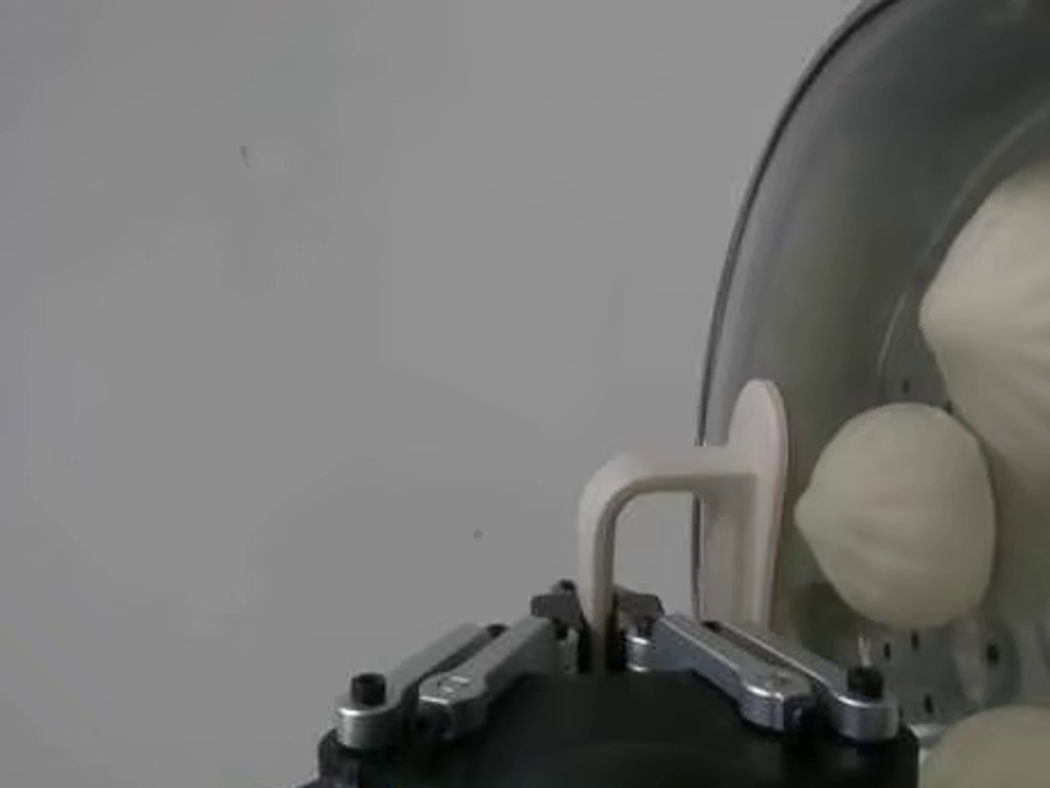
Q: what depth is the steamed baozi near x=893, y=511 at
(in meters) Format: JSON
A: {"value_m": 0.237}
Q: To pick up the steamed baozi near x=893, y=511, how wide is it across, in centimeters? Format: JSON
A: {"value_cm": 6.0}
